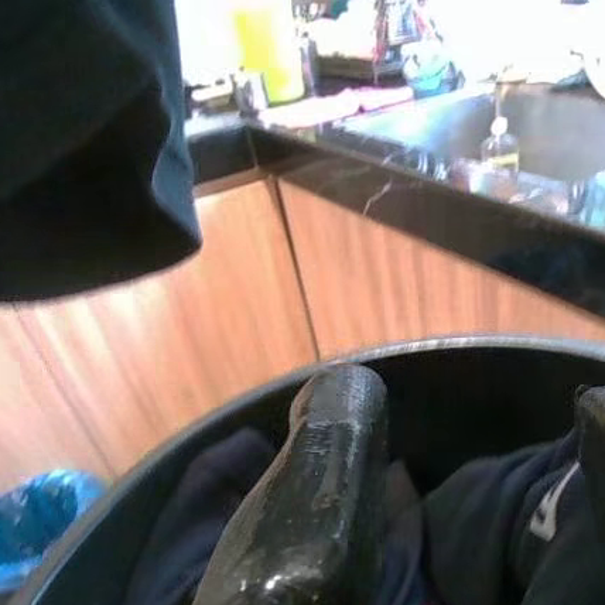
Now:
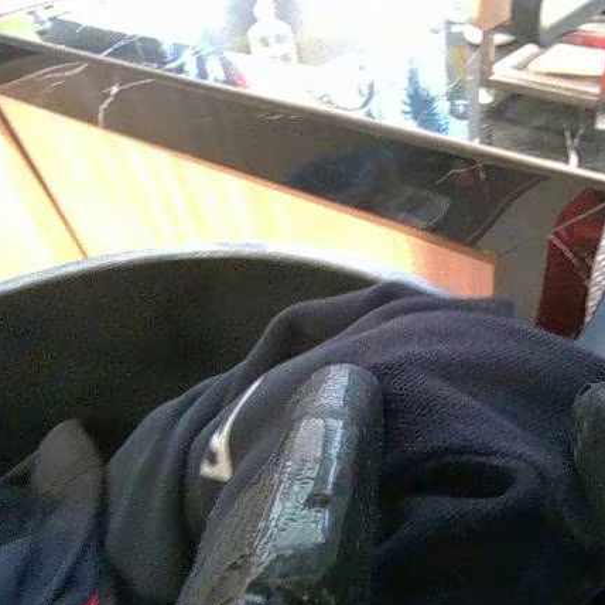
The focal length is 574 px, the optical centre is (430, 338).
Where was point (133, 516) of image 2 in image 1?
[464, 551]
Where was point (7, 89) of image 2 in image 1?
[293, 179]
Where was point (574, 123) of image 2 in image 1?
out of view
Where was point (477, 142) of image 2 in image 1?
out of view
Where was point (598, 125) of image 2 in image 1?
out of view
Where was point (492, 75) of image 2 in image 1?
out of view
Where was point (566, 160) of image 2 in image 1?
out of view
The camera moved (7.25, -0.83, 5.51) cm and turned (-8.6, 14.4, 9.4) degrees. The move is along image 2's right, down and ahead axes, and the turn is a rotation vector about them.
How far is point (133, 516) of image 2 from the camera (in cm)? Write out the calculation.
In image 1: (464, 551)
Lens distortion: small
With the camera's turn undone = (464, 551) rotated by (8.6, -14.4, -9.4) degrees = (347, 463)
Parallax in x = 347 - 133 = 214 px
Pixels from centre = 347 - 430 = -83 px
Depth = (focal length * move right - pixels from centre * move ahead) / parallax = (574 * 7.25 - (-83) * 5.51) / 214 = (4161.5 - (-457.33)) / 214 = 4618.83 / 214 = 21.6 cm
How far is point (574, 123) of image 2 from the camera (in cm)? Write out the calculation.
In image 1: out of view, so can't triangulate
Estimated depth: about 45.6 cm
